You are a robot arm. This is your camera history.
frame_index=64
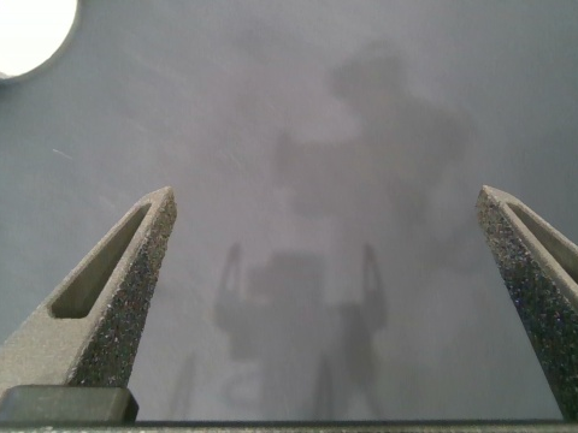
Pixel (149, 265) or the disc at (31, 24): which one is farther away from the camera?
disc at (31, 24)
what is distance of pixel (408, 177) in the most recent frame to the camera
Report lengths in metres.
0.313
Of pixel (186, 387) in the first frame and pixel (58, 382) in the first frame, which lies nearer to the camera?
pixel (58, 382) in the first frame
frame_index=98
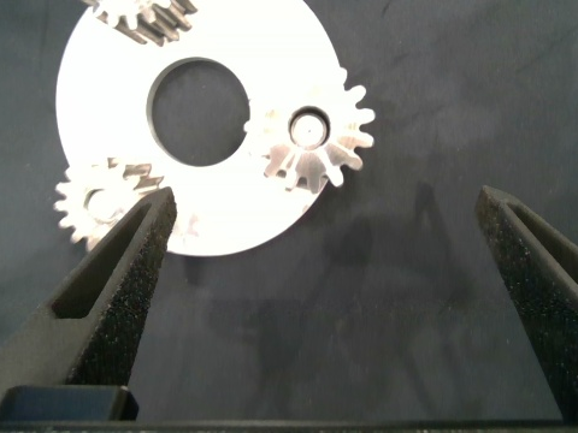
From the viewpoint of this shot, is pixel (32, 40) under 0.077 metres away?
no
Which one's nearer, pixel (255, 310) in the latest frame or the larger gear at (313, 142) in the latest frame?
larger gear at (313, 142) in the latest frame
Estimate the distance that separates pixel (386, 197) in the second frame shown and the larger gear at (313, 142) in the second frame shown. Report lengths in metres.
0.053
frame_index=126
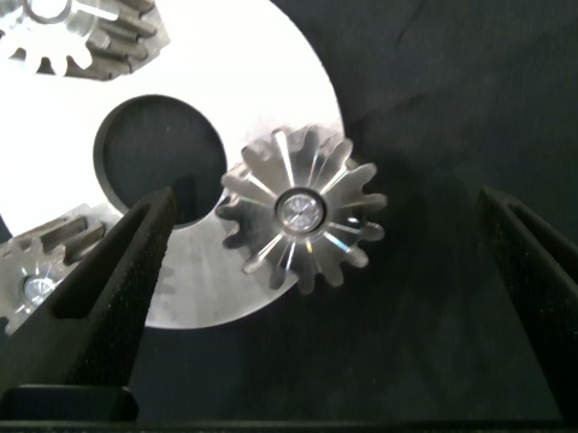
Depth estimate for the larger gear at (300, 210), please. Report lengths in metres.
0.113
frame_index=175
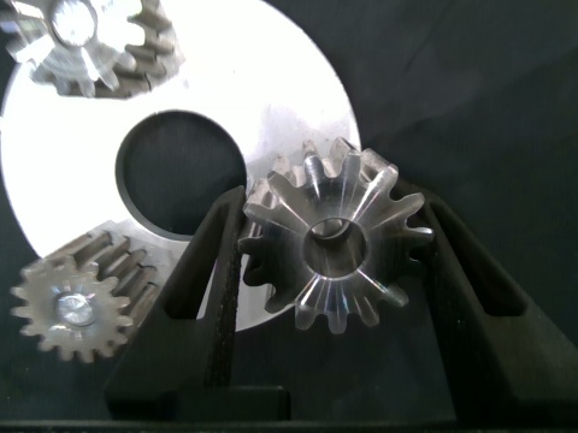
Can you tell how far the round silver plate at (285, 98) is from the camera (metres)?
0.137
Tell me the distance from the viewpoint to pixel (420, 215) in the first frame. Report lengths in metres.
0.312
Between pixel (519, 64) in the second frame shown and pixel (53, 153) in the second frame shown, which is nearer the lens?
pixel (519, 64) in the second frame shown
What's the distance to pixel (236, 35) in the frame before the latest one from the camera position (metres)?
0.126
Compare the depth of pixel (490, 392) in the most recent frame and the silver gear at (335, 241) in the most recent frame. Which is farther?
silver gear at (335, 241) in the most recent frame
